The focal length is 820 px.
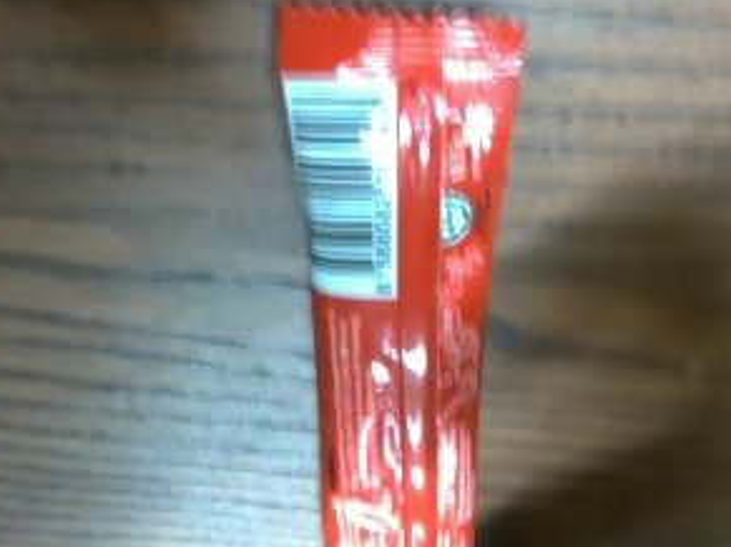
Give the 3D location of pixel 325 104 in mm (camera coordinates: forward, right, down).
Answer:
(121, -6, -24)

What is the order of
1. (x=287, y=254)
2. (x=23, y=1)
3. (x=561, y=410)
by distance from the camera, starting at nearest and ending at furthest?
(x=23, y=1)
(x=287, y=254)
(x=561, y=410)

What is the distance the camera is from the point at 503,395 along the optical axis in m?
0.154

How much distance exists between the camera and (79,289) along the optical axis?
0.135 meters

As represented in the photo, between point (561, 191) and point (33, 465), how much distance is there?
0.106 metres

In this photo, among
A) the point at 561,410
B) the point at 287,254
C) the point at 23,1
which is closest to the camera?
the point at 23,1

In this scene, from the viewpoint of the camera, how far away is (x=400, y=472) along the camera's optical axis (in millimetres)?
150

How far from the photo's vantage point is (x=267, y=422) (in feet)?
0.494

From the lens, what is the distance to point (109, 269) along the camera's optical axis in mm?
134

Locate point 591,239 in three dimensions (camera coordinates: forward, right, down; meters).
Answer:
(0.140, 0.039, -0.006)

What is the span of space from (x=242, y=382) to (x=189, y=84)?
5.3 centimetres

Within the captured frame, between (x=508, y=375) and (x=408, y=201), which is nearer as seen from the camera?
(x=408, y=201)

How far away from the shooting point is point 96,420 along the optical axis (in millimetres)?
147

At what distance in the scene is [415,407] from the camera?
0.473ft

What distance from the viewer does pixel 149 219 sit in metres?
0.131

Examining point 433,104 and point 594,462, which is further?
point 594,462

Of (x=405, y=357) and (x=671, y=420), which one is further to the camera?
(x=671, y=420)

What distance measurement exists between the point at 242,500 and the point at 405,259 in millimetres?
62

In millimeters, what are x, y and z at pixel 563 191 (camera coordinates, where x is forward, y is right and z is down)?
(135, 33, -13)

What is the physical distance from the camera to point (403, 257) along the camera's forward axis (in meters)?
0.131

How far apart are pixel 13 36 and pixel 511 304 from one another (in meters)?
0.088

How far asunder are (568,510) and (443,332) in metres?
0.060

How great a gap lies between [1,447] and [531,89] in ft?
0.362
